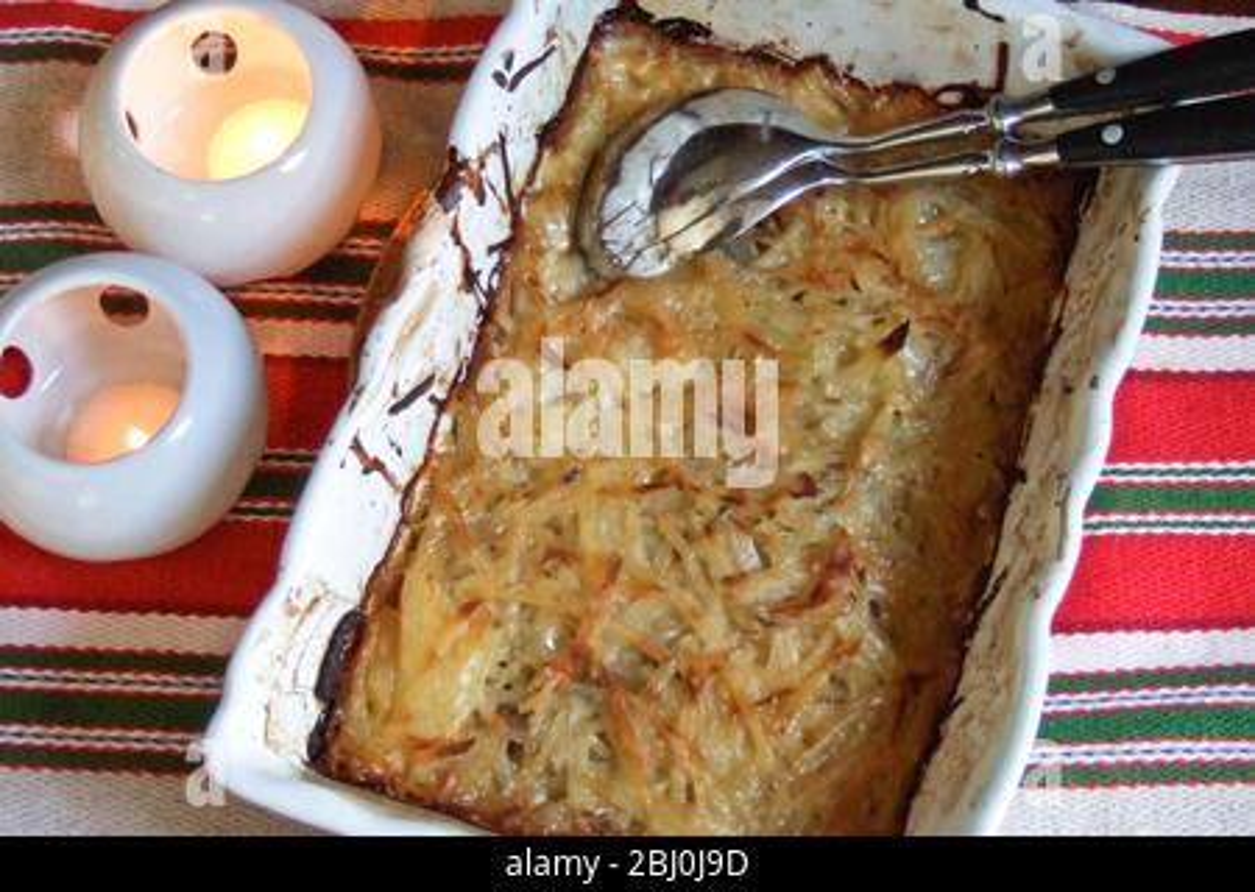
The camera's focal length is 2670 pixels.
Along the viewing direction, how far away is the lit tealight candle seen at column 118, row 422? About 784 mm from the camera.
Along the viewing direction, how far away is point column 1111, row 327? About 740 mm from the camera.
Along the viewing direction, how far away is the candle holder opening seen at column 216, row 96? About 819 mm from the camera.
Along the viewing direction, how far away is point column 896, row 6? About 787 mm from the camera.
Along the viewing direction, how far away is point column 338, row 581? About 726 mm from the camera.
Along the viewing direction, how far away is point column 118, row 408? About 786 mm from the camera.
